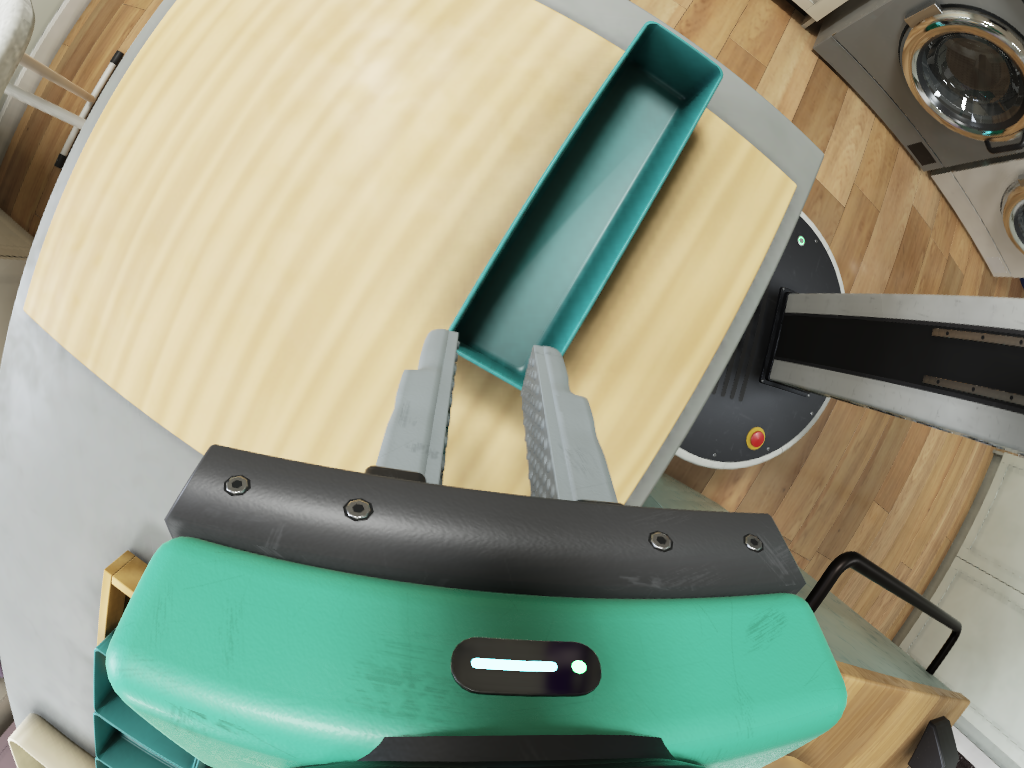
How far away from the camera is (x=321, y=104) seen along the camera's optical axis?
0.217 meters

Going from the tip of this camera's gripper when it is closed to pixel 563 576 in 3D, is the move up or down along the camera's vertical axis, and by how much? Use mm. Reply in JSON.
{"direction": "down", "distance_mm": 36}

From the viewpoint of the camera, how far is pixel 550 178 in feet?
0.767

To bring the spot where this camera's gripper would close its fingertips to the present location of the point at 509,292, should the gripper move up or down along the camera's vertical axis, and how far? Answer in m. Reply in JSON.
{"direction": "up", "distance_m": 0.040}

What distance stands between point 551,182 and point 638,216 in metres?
0.057

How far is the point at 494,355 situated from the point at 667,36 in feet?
0.642

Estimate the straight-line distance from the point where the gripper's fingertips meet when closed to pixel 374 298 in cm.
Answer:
10.4

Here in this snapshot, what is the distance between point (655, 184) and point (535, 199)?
63 mm

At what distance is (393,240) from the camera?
0.768 ft

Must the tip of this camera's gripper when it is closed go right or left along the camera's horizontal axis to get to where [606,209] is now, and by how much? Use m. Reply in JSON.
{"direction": "right", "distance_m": 0.058}

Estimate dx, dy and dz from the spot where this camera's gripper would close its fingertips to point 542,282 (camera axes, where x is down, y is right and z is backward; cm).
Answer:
(-4.5, 2.3, -7.8)

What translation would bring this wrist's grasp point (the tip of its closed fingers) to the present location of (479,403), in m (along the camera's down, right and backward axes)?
(0.018, -0.010, -0.088)

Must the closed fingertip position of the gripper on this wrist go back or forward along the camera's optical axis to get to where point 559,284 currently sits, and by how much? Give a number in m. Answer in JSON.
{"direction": "forward", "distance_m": 0.079}

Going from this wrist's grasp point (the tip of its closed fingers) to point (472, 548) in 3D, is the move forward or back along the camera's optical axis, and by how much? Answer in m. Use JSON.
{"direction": "back", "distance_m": 0.097}

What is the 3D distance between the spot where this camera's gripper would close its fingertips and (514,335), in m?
0.083

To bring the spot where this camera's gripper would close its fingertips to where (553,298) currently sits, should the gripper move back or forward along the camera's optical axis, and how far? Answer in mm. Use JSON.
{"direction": "forward", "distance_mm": 80}

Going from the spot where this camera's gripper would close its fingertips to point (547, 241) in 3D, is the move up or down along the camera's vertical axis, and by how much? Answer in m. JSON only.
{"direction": "up", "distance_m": 0.067}

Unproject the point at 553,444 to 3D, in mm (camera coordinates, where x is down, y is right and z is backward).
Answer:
(15, 10, -116)

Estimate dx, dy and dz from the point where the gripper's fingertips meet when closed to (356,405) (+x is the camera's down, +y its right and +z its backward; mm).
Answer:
(19, -76, -81)

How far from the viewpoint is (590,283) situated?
22.1 cm
